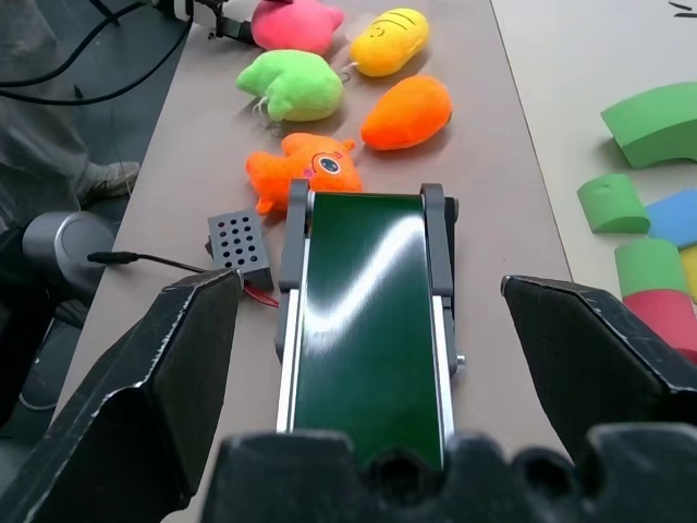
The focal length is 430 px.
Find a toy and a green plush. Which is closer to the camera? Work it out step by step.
Toy: pixel (316, 158), depth ≈ 34.9 cm
Green plush: pixel (301, 89), depth ≈ 39.8 cm
Comparison: 34.9 < 39.8
Answer: toy
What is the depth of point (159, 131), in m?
0.426
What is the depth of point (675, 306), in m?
0.306
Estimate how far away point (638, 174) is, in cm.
40.5
